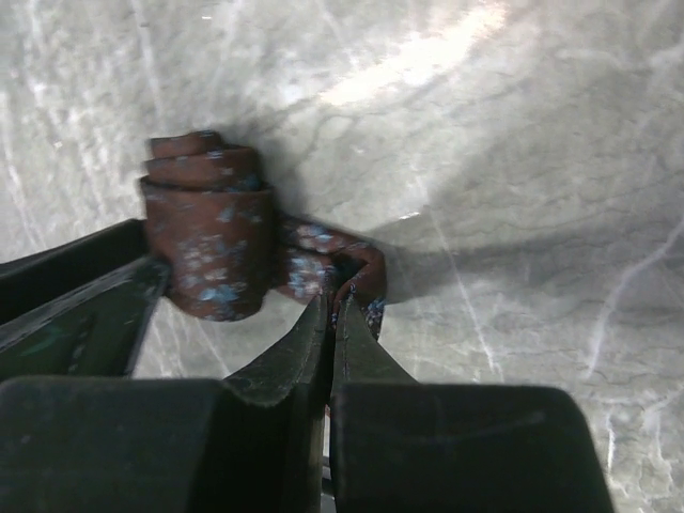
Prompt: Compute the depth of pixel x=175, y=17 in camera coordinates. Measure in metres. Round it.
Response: Around 0.19 metres

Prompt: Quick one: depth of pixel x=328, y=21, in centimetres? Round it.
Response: Around 15 centimetres

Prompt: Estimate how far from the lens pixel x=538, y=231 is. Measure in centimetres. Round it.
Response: Around 14 centimetres

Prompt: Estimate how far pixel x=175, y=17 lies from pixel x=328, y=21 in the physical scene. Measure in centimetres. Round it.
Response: Around 8 centimetres

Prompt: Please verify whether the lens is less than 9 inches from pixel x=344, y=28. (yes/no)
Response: Yes

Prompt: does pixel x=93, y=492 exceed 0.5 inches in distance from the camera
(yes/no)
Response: Yes

